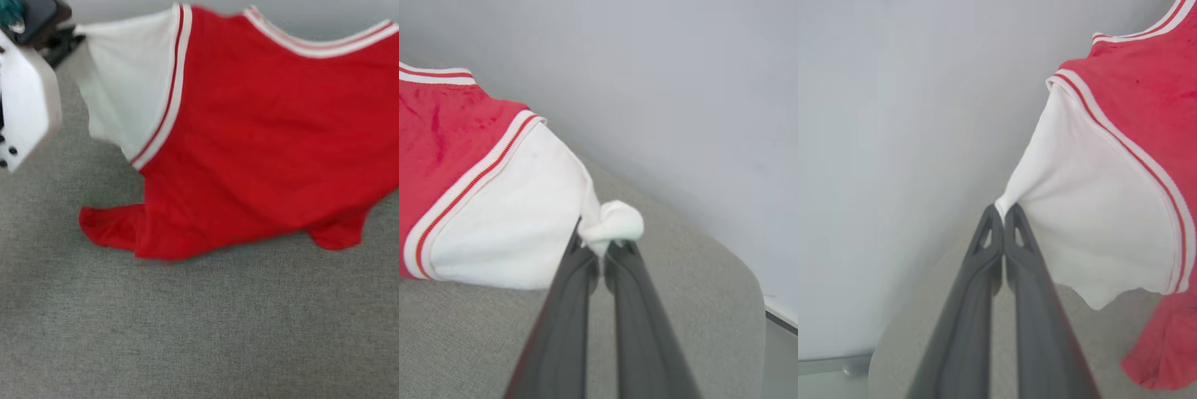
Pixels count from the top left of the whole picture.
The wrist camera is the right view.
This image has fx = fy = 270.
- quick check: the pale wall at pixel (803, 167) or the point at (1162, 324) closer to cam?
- I'd say the point at (1162, 324).
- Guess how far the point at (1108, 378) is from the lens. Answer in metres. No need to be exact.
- It's about 0.25 metres away.
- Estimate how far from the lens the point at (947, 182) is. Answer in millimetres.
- Around 538 millimetres.
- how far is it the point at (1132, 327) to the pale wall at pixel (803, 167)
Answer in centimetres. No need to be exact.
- Roughly 47 centimetres in a straight line.
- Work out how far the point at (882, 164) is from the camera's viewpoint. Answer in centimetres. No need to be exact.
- I'd say 45 centimetres.
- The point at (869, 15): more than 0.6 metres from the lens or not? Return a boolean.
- false
